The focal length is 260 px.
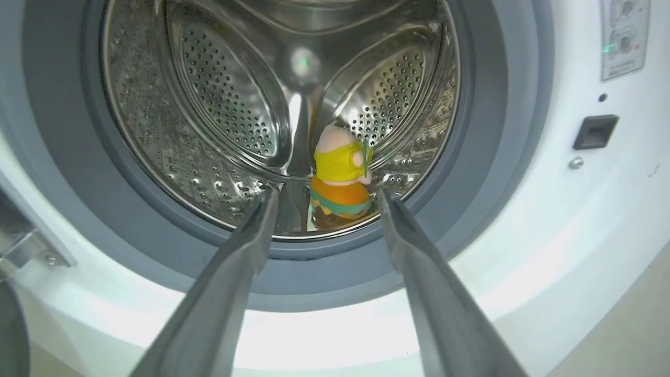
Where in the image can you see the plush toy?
(340,173)

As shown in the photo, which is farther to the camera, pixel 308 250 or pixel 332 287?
pixel 308 250

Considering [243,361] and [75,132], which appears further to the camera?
[243,361]

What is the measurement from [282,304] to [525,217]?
0.743 feet

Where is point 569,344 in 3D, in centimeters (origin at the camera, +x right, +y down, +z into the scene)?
(27.4, 18.7, 27.9)

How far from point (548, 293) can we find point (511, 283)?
0.03 meters

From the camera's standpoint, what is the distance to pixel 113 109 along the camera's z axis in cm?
22.8

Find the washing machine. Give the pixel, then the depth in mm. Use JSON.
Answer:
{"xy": [523, 210], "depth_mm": 191}

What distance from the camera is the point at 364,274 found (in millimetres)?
244

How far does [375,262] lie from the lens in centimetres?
25.0

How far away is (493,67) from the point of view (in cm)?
14.4

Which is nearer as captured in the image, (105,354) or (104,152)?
(104,152)

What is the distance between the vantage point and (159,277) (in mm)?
228

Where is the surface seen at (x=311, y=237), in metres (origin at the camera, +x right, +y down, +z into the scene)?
(-0.025, 0.069, 0.319)

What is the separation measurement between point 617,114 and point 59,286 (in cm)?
45.3

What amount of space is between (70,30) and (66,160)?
0.285 feet

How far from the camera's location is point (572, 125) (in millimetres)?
153

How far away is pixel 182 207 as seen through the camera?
0.29 m

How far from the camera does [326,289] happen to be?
0.25 metres
